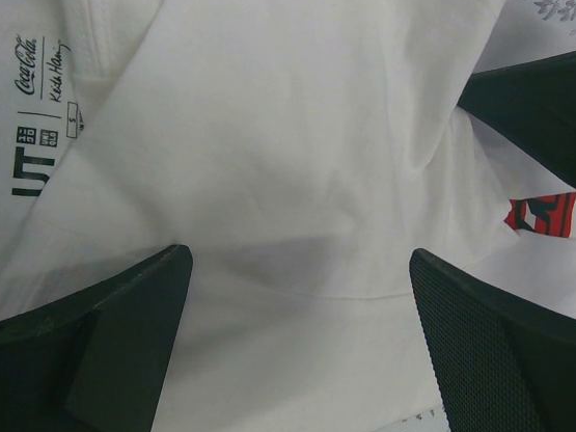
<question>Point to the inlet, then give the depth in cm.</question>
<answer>No inlet in this image</answer>
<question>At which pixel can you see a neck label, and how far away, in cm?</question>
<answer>(38, 110), 12 centimeters</answer>
